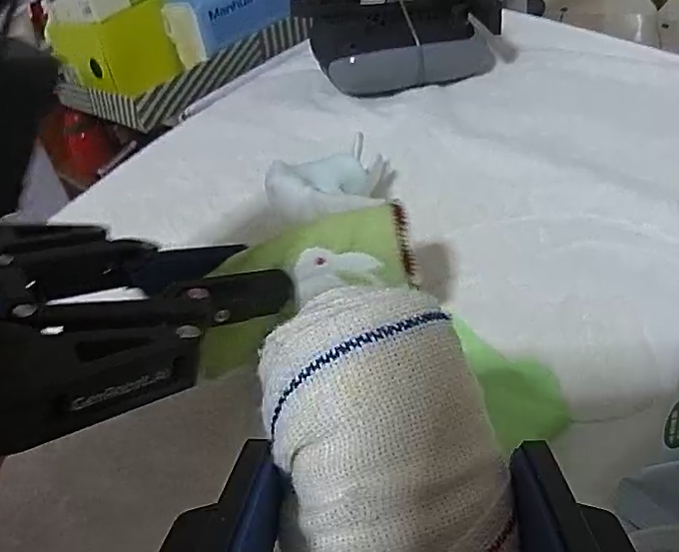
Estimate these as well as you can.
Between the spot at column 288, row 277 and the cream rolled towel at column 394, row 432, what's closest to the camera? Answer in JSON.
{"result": "cream rolled towel at column 394, row 432"}

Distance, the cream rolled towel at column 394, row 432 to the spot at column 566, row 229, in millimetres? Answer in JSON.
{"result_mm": 249}

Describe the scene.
A gripper holds a rolled, off-white woven cloth with a dark blue stripe over a white-covered table. Beyond it are a green cloth with a white rabbit design, gripped by another black robotic gripper on the left, and a pale crumpled glove. At the back are a dark grey device and a striped box holding yellow-green and blue items.

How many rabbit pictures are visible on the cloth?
There is one rabbit picture visible.

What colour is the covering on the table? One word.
White

